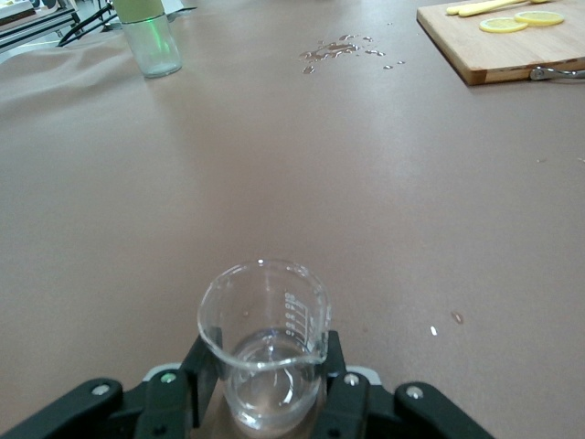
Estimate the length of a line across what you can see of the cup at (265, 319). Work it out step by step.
True size ≈ 7.5 cm
Edge pixels: (243, 264), (304, 416)
Size in pixels = √((304 - 243)² + (416 - 264)²) = 164 px
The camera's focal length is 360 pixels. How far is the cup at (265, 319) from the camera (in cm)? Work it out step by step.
Distance = focal length · true size / size in pixels = 360 · 7.5 / 164 = 16.5 cm
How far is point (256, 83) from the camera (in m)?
0.49
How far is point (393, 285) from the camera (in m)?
0.20
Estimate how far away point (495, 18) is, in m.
0.49
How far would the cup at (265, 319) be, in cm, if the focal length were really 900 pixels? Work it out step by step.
Distance = focal length · true size / size in pixels = 900 · 7.5 / 164 = 41.2 cm
